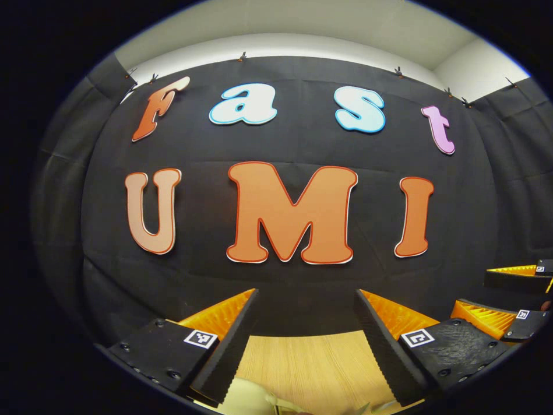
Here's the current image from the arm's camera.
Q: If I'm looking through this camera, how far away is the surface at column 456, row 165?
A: 373 mm
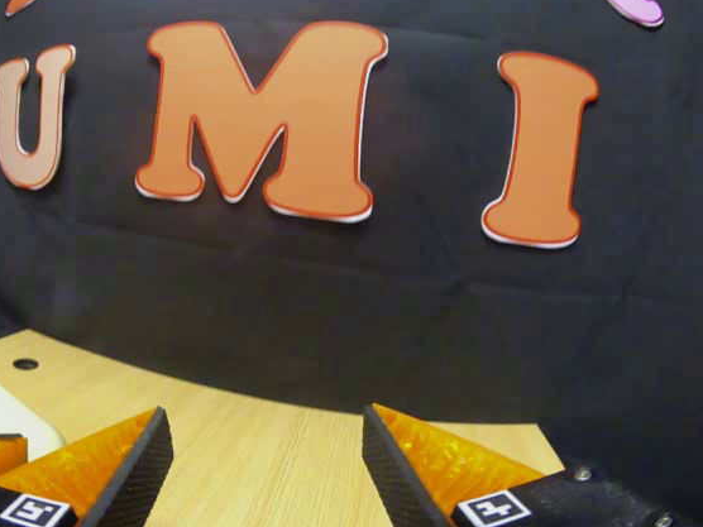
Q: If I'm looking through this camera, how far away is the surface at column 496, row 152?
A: 487 mm
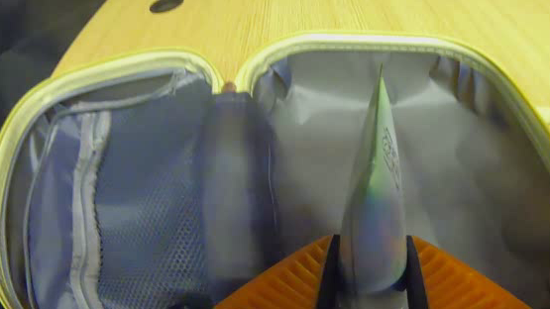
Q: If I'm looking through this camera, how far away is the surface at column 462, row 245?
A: 194 mm
